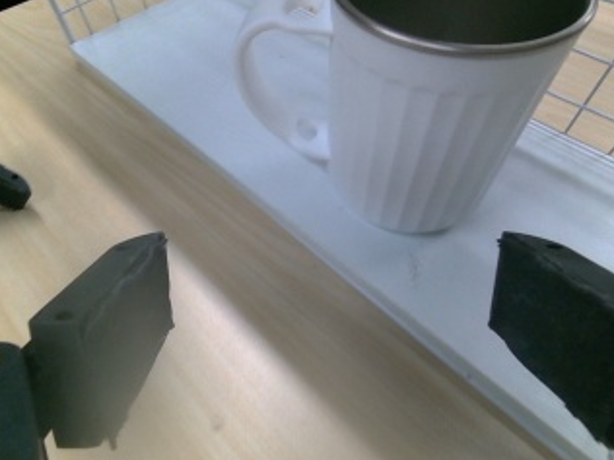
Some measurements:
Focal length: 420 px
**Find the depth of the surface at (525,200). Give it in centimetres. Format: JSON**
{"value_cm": 22.0}

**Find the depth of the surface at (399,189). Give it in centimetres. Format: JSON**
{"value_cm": 17.6}

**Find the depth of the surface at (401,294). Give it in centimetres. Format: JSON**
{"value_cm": 18.9}

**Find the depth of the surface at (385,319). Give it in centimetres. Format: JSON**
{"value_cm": 19.9}

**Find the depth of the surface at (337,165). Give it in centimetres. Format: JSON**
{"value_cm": 19.8}

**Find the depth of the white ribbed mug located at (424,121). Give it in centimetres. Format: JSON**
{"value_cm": 14.4}

